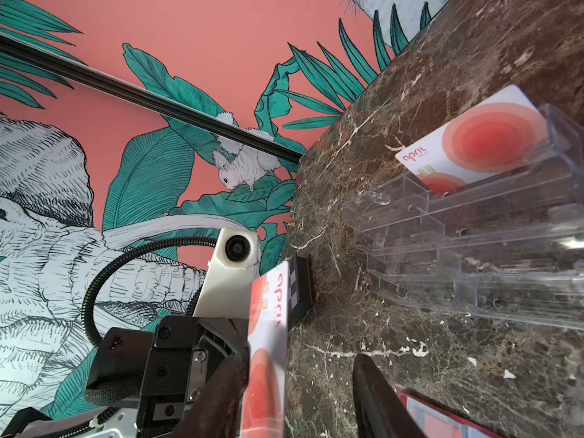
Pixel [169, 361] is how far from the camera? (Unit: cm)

17.4 centimeters.

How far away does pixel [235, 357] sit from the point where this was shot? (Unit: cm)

8.7 centimeters.

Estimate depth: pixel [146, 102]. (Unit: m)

0.769 meters.

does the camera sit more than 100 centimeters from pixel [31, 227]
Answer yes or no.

No.

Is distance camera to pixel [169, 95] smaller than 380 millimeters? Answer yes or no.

No.

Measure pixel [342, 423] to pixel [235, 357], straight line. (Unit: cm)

36.6 centimeters.

